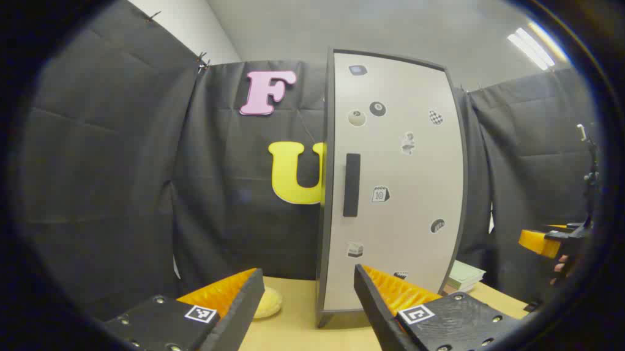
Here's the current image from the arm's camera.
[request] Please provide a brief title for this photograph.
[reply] Gripper facing a stickered cabinet
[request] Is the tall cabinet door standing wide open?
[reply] No, it is closed.
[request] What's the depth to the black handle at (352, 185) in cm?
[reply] About 40.0cm.
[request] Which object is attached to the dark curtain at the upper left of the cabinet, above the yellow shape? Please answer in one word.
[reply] Letter
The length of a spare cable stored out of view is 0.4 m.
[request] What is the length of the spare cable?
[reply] 0.4 m
